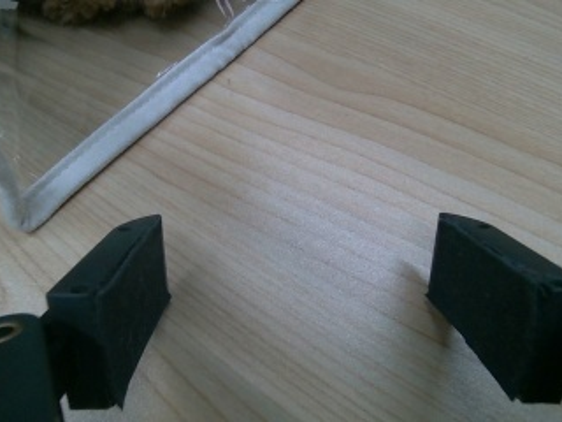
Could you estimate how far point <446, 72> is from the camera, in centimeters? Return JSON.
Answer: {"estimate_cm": 15.2}
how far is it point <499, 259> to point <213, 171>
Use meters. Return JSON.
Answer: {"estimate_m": 0.087}
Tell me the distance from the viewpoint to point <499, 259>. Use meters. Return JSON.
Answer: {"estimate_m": 0.070}
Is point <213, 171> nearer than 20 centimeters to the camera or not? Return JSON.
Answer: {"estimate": true}
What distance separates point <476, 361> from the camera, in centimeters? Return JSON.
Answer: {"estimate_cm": 10.0}
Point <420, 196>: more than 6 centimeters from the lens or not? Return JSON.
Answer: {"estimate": true}
